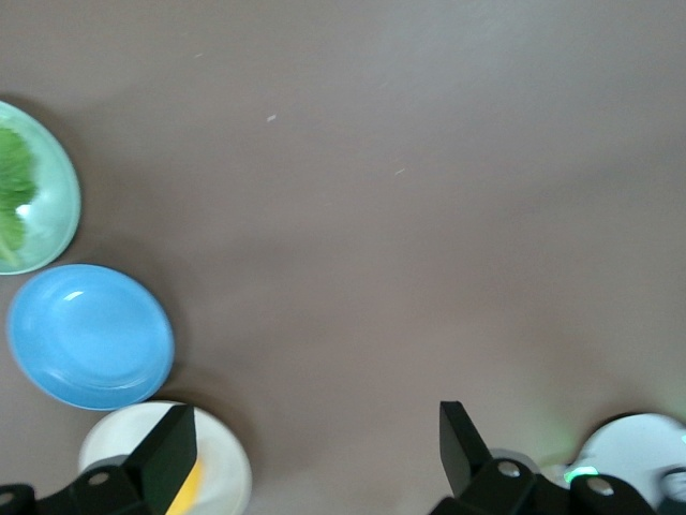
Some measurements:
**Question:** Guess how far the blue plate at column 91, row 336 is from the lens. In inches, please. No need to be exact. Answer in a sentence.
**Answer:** Seen from the camera, the blue plate at column 91, row 336 lies at a depth of 21 inches.

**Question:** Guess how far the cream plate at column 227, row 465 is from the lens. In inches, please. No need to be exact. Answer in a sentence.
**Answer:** Seen from the camera, the cream plate at column 227, row 465 lies at a depth of 22 inches.

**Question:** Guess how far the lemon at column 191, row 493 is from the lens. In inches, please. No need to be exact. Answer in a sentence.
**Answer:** Seen from the camera, the lemon at column 191, row 493 lies at a depth of 22 inches.

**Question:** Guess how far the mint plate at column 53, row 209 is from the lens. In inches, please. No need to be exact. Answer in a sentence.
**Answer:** Seen from the camera, the mint plate at column 53, row 209 lies at a depth of 19 inches.

